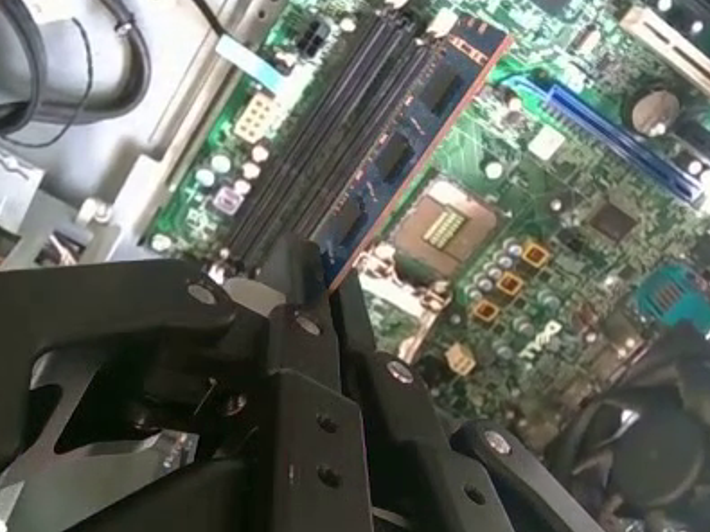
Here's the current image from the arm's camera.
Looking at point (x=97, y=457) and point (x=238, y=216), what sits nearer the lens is point (x=97, y=457).
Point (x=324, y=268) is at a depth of 5.9 inches.
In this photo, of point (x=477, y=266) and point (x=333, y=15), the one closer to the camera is point (x=333, y=15).
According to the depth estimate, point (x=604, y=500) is 12.1 inches from the camera.
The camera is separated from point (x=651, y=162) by 13.0 inches.
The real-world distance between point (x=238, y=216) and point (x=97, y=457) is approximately 9.3 inches.
